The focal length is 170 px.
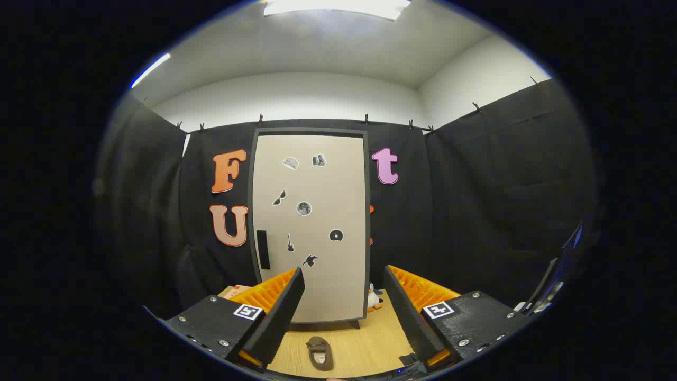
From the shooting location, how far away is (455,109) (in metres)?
1.06

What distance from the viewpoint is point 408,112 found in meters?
1.42

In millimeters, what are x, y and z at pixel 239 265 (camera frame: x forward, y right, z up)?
(864, -646, -486)

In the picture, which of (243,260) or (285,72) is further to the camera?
(285,72)

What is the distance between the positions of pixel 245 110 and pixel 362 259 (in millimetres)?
1464

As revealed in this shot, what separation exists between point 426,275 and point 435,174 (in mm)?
845

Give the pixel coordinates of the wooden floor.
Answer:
(369, 338)

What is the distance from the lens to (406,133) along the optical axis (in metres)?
1.15

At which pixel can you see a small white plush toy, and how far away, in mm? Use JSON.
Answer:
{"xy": [374, 299], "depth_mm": 661}

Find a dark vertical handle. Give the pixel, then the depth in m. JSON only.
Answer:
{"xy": [262, 248], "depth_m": 0.414}

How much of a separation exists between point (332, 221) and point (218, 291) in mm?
1143

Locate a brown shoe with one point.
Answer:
[319, 352]

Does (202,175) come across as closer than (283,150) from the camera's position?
No

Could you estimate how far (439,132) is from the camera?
1027 millimetres

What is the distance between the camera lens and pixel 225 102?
3.390 feet

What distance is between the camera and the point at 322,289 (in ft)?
1.54

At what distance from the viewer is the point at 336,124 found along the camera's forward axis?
1.06 meters

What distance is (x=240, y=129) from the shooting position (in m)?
0.99

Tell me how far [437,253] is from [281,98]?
1.82 metres

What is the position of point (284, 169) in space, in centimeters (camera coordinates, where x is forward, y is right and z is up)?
(46.7, -16.8, 9.1)

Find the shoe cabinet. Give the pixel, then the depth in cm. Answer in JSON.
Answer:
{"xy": [312, 222], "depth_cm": 47.4}
